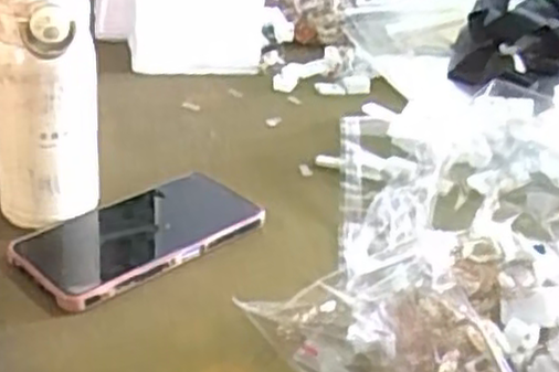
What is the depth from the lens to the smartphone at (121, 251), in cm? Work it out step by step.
Opposite edges: (36, 283), (251, 201)
Actual span across the line of sight ≈ 15.6 cm
Apparent span = √((251 − 36)² + (283 − 201)²) = 230 px
Focal length ≈ 830 px
Depth = focal length × actual span / apparent span = 830 × 15.6 / 230 = 56.3 cm
